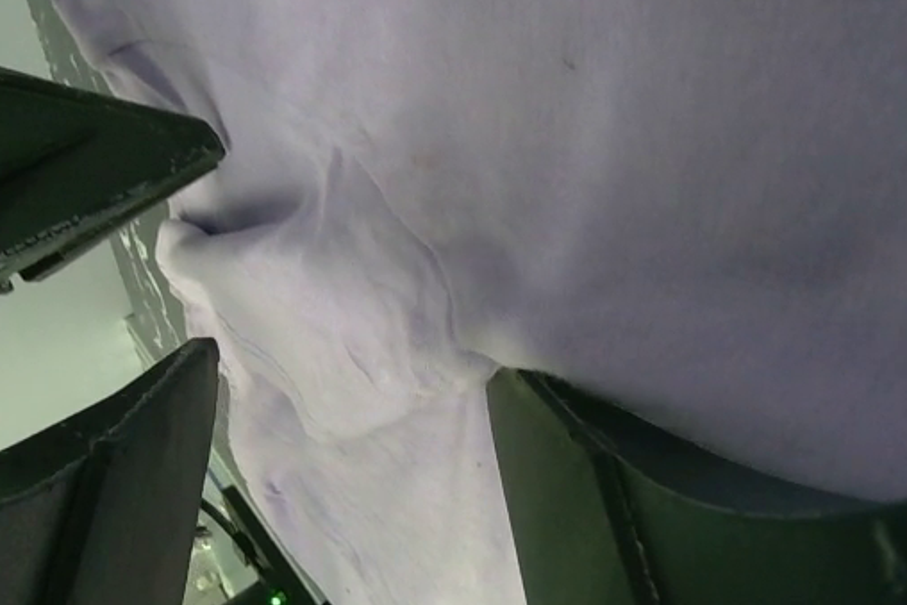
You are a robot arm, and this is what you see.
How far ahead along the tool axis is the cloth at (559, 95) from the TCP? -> Around 0.008 m forward.
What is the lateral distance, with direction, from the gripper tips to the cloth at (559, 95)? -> That's 0.033 m to the right.
